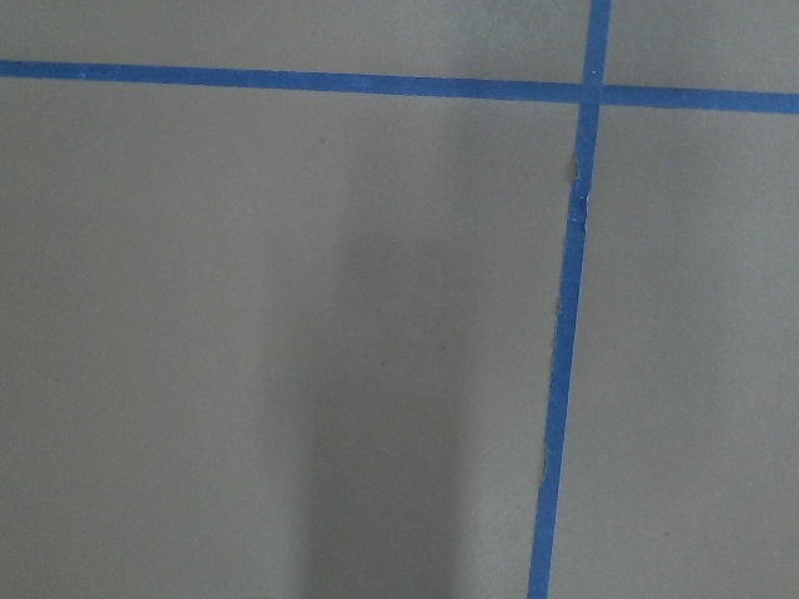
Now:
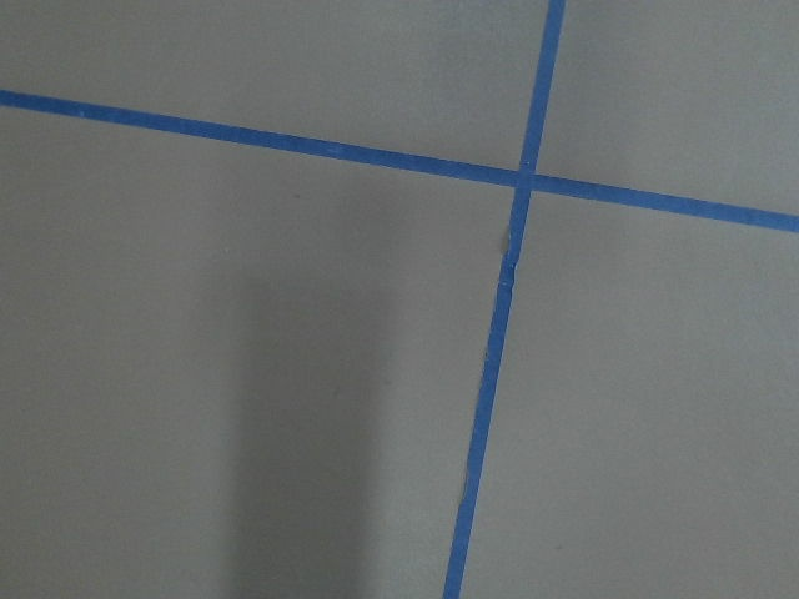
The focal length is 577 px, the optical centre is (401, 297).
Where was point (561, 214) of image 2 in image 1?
[638, 129]
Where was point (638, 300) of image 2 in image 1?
[744, 225]
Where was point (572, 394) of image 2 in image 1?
[669, 347]
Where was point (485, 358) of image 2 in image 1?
[557, 312]
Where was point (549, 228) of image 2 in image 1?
[625, 149]
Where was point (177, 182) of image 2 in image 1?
[190, 140]
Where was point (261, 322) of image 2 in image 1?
[293, 289]
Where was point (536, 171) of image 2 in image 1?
[604, 81]
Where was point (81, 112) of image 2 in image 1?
[83, 74]
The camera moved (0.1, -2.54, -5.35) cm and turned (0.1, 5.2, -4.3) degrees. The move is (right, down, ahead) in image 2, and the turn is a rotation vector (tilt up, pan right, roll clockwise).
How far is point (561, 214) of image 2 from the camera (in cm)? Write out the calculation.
In image 1: (638, 129)
Lens distortion: small
Corrected for the turn = (638, 129) rotated by (-0.1, -5.2, 4.3) degrees = (590, 151)
Parallax in y = 151 − 214 = -63 px
Pixels from centre = 151 − 297 = -146 px
Depth = (focal length × move down − pixels from centre × move ahead) ÷ parallax = (577 × (-2.54) − (-146) × (-5.35)) ÷ (-63) = (-1465.58 − 781.1) ÷ (-63) = -2246.68 ÷ (-63) = 35.7 cm
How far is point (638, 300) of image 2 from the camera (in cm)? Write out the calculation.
In image 1: (744, 225)
Lens distortion: small
Corrected for the turn = (744, 225) rotated by (-0.1, -5.2, 4.3) degrees = (681, 252)
Parallax in y = 252 − 300 = -48 px
Pixels from centre = 252 − 297 = -45 px
Depth = (focal length × move down − pixels from centre × move ahead) ÷ parallax = (577 × (-2.54) − (-45) × (-5.35)) ÷ (-48) = (-1465.58 − 240.75) ÷ (-48) = -1706.33 ÷ (-48) = 35.5 cm
